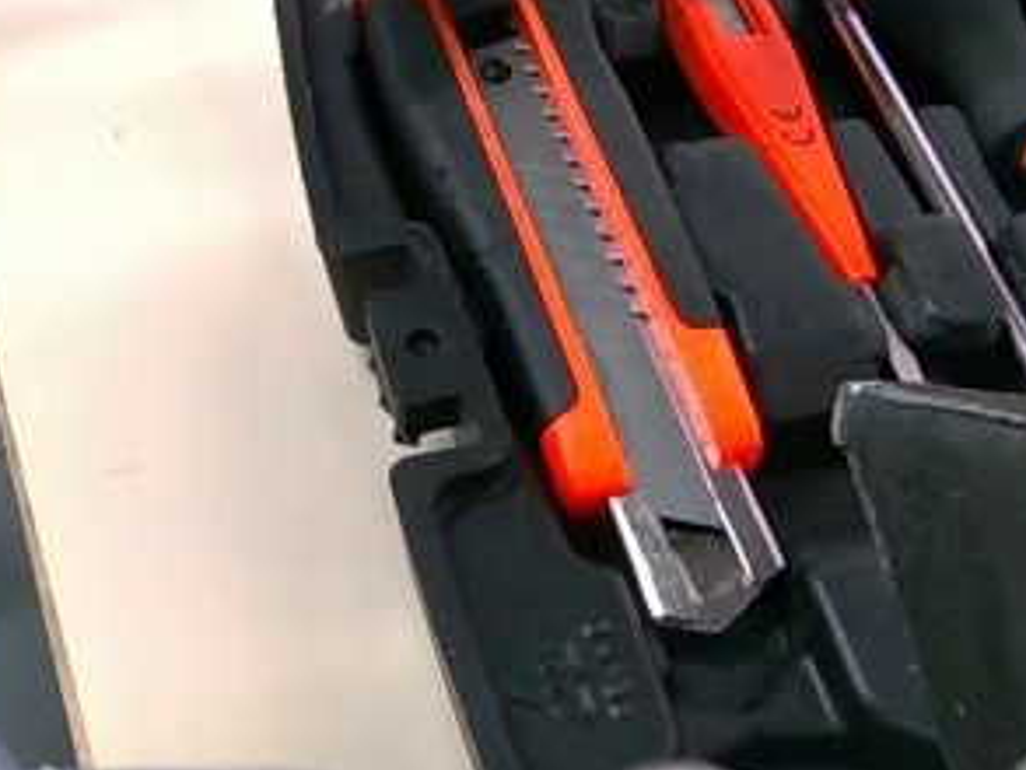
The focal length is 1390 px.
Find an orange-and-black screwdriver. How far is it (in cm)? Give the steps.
Pixel: (527, 159)
Edge pixels: (455, 260), (661, 181)
Span in the image = √((661 − 455)² + (260 − 181)²) = 221 px
Actual span ≈ 3.4 cm
Depth = focal length × actual span / span in the image = 1390 × 3.4 / 221 = 21.4 cm
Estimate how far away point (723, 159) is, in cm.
21.7
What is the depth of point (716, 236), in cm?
20.9
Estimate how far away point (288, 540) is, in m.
0.205
